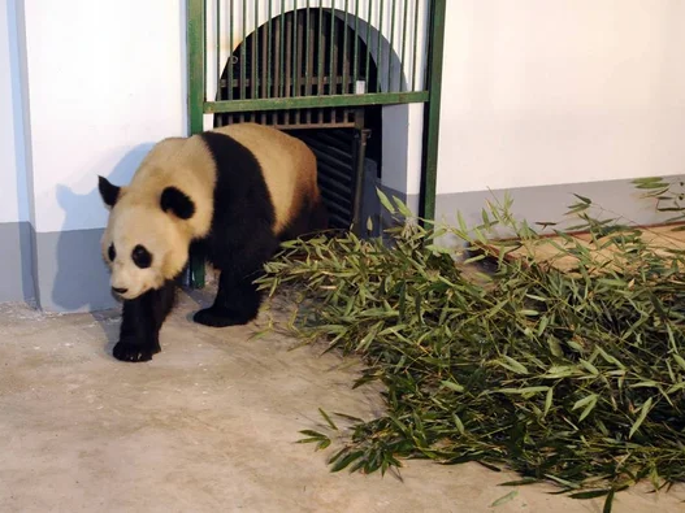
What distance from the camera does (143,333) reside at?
183 inches

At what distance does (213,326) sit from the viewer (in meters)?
5.03

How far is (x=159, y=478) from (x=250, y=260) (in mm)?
1525

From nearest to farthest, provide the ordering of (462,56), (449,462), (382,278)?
(449,462) → (382,278) → (462,56)

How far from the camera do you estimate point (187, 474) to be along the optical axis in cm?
359

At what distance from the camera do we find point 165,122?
5.13 m

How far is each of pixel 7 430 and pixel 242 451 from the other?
872mm

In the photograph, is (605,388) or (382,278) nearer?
(605,388)

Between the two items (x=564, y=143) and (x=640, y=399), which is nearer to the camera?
(x=640, y=399)

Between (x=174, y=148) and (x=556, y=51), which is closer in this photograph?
(x=174, y=148)

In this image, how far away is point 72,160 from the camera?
4.98 m

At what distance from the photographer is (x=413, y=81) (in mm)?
5648

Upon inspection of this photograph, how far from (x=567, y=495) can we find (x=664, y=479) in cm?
34

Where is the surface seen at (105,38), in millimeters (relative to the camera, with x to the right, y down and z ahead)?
(-1076, -994, 4895)

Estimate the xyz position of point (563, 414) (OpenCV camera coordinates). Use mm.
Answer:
(782, 561, 3806)

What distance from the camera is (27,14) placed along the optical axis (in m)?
4.72

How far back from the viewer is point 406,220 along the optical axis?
17.6 ft

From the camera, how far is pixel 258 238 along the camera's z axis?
4.87 meters

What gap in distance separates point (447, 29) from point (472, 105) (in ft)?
1.46

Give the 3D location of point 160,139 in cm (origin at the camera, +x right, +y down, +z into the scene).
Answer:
(-87, -56, 513)

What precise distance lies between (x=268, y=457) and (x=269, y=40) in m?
2.52

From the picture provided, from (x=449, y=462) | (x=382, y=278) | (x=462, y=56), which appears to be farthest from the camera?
(x=462, y=56)

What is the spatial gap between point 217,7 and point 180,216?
45.3 inches
